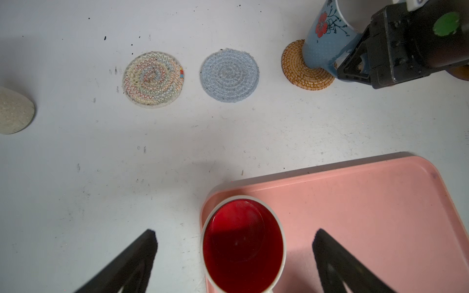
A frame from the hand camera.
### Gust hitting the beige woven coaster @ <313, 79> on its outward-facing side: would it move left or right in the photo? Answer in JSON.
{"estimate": "left"}

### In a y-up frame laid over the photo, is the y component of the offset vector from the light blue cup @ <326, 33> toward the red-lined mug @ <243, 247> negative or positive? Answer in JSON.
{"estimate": "negative"}

